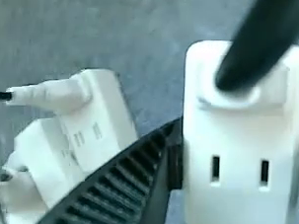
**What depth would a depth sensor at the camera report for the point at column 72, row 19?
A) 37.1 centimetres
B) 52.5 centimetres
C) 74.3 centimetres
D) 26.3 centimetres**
D

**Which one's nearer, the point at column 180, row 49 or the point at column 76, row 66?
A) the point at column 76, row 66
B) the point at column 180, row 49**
B

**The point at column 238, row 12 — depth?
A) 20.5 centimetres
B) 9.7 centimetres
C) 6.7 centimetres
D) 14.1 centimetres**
A

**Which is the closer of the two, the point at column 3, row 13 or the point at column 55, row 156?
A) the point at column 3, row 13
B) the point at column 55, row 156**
B

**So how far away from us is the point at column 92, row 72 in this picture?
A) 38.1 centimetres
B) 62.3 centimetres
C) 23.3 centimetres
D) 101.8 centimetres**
C

